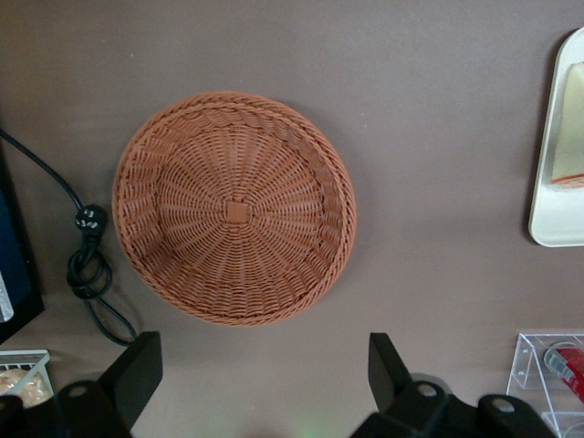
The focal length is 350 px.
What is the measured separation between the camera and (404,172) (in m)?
0.456

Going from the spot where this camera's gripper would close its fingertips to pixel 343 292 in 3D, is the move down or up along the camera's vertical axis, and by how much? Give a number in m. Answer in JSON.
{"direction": "down", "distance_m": 0.048}

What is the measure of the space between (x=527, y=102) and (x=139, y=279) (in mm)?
567

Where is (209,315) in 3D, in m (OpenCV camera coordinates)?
(-0.113, 0.122, 0.471)

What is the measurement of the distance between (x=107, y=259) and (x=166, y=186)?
154 mm

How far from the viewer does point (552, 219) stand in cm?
46.8

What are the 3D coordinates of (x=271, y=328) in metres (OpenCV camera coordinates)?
(-0.035, 0.159, 0.540)

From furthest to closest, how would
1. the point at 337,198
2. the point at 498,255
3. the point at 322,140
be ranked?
the point at 498,255, the point at 337,198, the point at 322,140

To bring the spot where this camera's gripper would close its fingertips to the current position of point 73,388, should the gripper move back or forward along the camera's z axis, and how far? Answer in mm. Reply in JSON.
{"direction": "back", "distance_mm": 60}

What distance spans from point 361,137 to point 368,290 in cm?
21.8

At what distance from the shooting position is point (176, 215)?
1.538ft

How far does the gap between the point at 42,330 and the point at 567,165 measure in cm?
77.7

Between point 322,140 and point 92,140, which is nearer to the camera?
point 322,140

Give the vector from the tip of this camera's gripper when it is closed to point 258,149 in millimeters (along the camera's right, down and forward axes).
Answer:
(-32, -144, 273)

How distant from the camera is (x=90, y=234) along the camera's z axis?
1.546 feet

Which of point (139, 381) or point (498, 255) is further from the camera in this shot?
point (498, 255)

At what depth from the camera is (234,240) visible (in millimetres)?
477

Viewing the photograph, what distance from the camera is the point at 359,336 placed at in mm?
540

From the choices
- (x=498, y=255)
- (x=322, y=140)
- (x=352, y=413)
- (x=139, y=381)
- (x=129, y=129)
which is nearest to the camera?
(x=139, y=381)

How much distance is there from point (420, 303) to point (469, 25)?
363mm

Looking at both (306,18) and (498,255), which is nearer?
(306,18)

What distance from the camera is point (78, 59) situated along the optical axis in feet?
1.386

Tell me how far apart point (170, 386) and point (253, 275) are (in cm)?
26.4

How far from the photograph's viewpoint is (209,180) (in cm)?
45.1

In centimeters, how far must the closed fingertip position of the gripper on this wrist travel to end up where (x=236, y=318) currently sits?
32.4

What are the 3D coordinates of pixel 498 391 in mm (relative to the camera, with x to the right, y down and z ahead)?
(329, 271, 566)

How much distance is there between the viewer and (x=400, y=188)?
46.3cm
